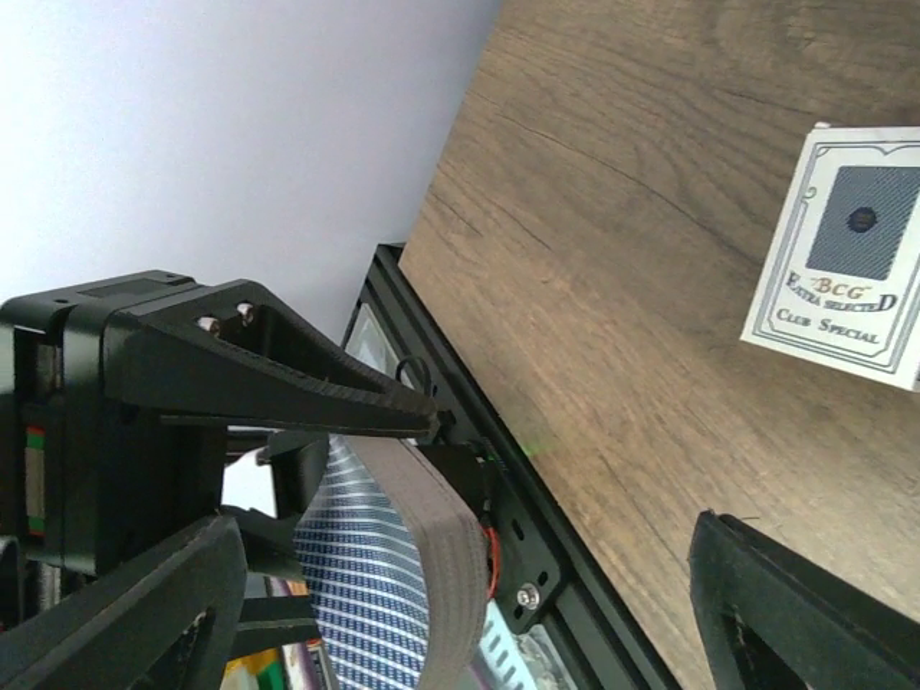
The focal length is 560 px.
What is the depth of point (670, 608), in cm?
28.1
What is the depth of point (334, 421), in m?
0.141
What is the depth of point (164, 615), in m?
0.071
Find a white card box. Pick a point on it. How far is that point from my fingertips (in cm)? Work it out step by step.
Where the fingertips would meet: pixel (466, 547), depth ≈ 9.5 cm
White card box: pixel (835, 302), depth ≈ 21.1 cm
Forward = object depth − fingertip depth = 21.1 − 9.5 = 11.6 cm
Right of the fingertips ≈ 14.2 cm
Down from the fingertips ≈ -5.1 cm
Distance = √(forward² + right² + down²) = √(11.6² + 14.2² + (-5.1)²) = 19.0 cm
